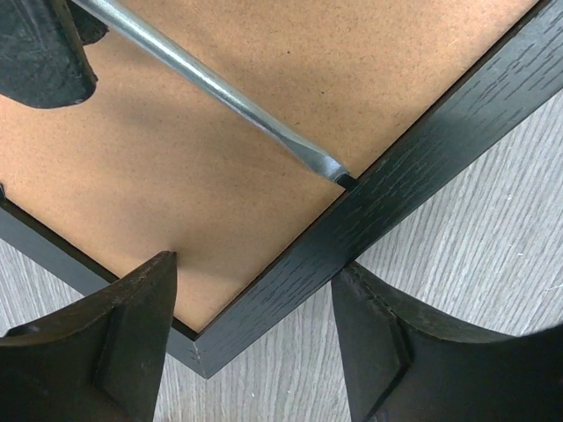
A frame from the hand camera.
1. Which object, pixel (548, 90) or pixel (232, 176), has more distance to the camera? Answer in a sentence.
In this photo, of pixel (548, 90) and pixel (232, 176), the more distant one is pixel (232, 176).
2. Find the depth of pixel (181, 367). In centimeters, please. A rough figure will do. Tell me briefly.
The distance from the camera to pixel (181, 367) is 21 centimeters.
3. How far is pixel (219, 300) from pixel (548, 90), in centimeters? A rough figure will do. Tell me briefly.
The estimated distance from pixel (548, 90) to pixel (219, 300) is 13 centimeters.
4. Using depth, how far is pixel (181, 367) from pixel (232, 176), in centimeters? A rough figure will do. Tell me briefly.
As the crow flies, pixel (181, 367) to pixel (232, 176) is 14 centimeters.
5. Give the depth of pixel (336, 285) relative to the camera. In centimeters, please. A rough figure will do. Tell me briefly.
Pixel (336, 285) lies at roughly 13 centimeters from the camera.
6. Taking depth into account, what's the distance between pixel (336, 285) and pixel (290, 322), in centimeters? A rough figure will do. Tell me briefly.
The distance from pixel (336, 285) to pixel (290, 322) is 5 centimeters.
7. how far away is pixel (219, 300) from the camera in this shot
In centimeters, please. A rough figure will do. Tell me briefly.
The depth at pixel (219, 300) is 16 centimeters.
